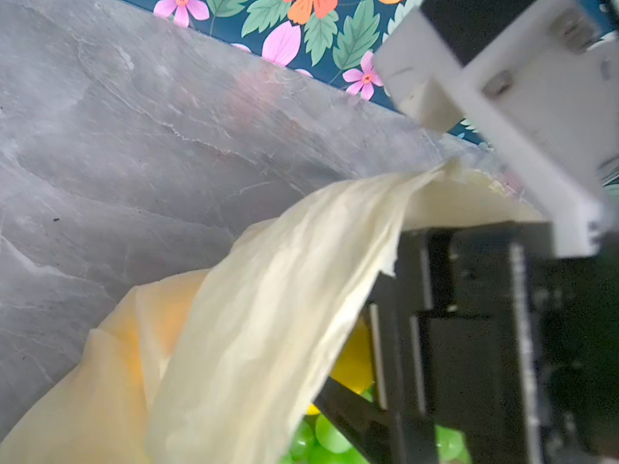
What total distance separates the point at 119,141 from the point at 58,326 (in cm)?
13.8

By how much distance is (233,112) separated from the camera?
0.36m

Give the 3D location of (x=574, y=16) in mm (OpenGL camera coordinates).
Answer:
(67, 53, -138)

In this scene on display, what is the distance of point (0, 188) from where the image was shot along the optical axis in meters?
0.19

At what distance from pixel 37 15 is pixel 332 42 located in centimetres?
31.4

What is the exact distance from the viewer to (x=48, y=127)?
0.23 meters

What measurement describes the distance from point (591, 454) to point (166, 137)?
0.914 feet

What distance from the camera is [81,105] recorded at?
0.26m

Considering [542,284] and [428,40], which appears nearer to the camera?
[542,284]

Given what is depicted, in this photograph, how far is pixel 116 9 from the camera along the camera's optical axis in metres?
0.35

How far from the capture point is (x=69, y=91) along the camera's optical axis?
0.26 m

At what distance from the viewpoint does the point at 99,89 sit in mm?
282

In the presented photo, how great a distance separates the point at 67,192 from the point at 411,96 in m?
0.19

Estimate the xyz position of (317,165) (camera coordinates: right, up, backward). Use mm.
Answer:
(2, 55, -394)

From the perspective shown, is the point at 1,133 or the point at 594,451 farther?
the point at 1,133

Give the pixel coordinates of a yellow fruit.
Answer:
(353, 362)

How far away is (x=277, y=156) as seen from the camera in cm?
36.4

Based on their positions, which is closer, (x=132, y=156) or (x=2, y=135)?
(x=2, y=135)
